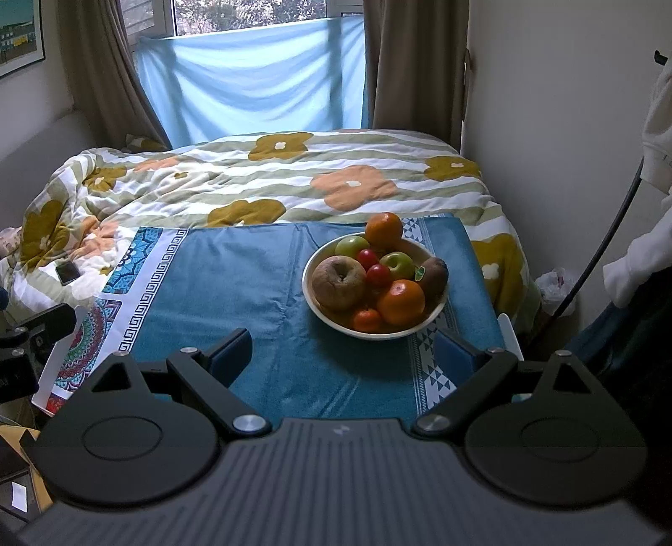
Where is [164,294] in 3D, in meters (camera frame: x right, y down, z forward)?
(-0.289, 0.057, 0.454)

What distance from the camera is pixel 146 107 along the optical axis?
1.409m

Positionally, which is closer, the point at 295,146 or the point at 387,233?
the point at 387,233

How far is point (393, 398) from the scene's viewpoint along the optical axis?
332 mm

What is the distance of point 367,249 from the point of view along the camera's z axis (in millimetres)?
455

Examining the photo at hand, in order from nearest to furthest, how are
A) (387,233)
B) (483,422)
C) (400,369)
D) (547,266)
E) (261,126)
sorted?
1. (483,422)
2. (400,369)
3. (387,233)
4. (547,266)
5. (261,126)

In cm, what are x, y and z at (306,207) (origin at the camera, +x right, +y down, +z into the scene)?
(-10.5, -16.2, 95.8)

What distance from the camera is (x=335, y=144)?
1291mm

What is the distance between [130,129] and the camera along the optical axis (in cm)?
149.5

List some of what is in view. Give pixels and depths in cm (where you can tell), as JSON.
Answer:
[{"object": "cable", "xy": [602, 248]}, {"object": "brown wrinkled apple", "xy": [338, 284], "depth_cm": 38.2}, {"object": "cream bowl", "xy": [332, 321], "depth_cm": 38.7}, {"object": "blue cloth", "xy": [252, 285], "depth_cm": 47.0}, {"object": "flowered duvet", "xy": [293, 181], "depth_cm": 107.7}, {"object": "kiwi", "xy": [434, 275], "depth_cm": 39.6}]

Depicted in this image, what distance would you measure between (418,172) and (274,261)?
797 mm

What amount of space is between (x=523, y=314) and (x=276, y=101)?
157.6cm

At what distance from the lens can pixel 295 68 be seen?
57.32 inches

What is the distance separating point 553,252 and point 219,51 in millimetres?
1824

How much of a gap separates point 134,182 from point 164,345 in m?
1.075

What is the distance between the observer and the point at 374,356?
0.375 meters

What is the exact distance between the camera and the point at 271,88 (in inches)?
59.78

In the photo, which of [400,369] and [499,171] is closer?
[400,369]
